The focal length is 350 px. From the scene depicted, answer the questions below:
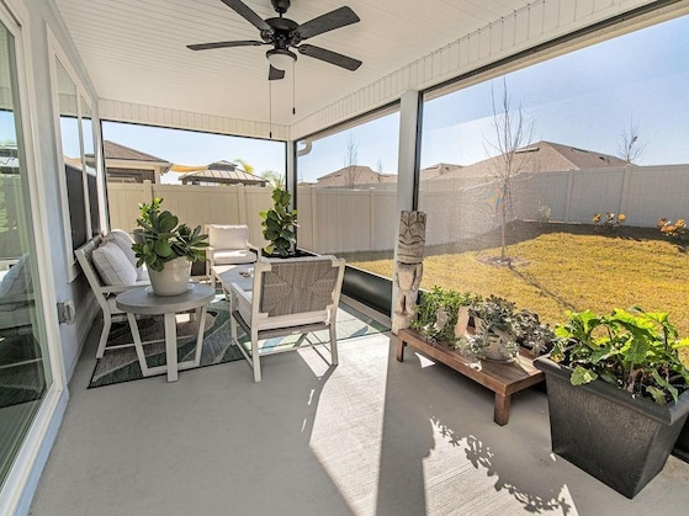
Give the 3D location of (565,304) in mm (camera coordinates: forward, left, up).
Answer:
(2543, -1652, -351)

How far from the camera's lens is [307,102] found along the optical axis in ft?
17.3

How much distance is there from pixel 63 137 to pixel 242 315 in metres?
2.03

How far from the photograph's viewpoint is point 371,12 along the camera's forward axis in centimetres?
267

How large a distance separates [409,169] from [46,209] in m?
3.05

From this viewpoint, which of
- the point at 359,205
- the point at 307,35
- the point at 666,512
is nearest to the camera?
the point at 666,512

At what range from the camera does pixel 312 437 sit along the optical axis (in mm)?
2049

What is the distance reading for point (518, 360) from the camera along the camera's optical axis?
2451 millimetres

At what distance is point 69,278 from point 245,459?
6.69 feet

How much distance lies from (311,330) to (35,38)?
266 centimetres

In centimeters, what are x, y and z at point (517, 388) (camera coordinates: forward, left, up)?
(216, -109, -83)

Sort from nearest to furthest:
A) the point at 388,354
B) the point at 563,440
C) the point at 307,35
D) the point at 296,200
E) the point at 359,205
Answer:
1. the point at 563,440
2. the point at 307,35
3. the point at 388,354
4. the point at 359,205
5. the point at 296,200

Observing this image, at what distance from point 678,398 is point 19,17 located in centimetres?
383

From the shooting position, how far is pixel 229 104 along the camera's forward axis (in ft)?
17.7

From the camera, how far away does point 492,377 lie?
2.21 metres

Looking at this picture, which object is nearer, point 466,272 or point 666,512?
point 666,512

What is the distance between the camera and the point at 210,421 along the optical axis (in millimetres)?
2211

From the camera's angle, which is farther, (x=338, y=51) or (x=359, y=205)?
(x=359, y=205)

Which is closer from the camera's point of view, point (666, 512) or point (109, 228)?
point (666, 512)

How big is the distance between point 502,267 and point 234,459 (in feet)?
8.14

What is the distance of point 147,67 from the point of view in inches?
156

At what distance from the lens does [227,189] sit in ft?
22.5

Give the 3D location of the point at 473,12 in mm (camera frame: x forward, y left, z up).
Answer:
(2611, -986, 1861)
